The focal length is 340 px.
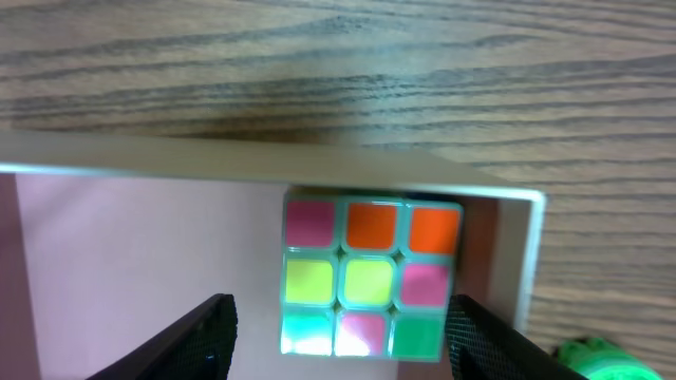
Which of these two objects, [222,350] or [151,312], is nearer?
[222,350]

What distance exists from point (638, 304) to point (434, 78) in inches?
6.37

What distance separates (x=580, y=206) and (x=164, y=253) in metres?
0.206

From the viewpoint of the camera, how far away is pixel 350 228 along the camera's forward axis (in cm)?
10.4

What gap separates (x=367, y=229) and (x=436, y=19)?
0.104 metres

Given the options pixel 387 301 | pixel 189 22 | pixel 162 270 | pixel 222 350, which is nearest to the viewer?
pixel 222 350

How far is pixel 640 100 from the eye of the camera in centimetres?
15.9

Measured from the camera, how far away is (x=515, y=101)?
0.157 metres

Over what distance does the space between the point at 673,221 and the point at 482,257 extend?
0.152 meters

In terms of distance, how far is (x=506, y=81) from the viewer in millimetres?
155

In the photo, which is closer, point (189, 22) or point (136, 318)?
point (189, 22)

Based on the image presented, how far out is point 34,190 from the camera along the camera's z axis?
0.518 feet

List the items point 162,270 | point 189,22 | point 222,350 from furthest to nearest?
point 162,270 → point 189,22 → point 222,350

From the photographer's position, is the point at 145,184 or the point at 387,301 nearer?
the point at 387,301

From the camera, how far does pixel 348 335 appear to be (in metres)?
0.112

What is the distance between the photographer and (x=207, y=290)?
17.0cm

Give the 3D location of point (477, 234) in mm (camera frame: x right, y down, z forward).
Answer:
(40, 13, 96)

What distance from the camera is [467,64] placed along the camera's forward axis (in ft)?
0.504

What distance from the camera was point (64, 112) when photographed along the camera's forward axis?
15.2cm

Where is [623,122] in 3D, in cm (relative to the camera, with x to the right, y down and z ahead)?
(13.7, -3.1, 16.0)

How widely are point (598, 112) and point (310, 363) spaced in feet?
0.619

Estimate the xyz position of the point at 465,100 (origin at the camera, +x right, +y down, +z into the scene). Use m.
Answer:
(0.060, -0.040, 0.157)
